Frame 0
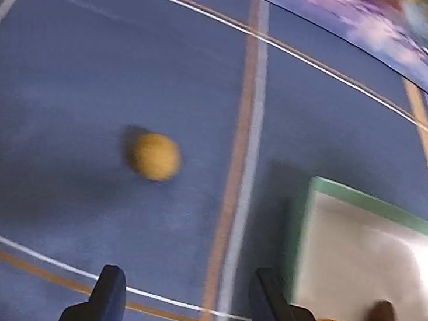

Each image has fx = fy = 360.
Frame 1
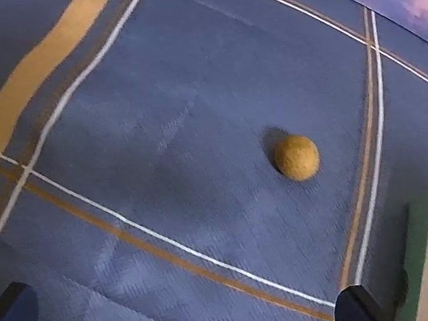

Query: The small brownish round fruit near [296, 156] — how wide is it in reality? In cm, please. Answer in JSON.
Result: {"result_cm": 2.8}
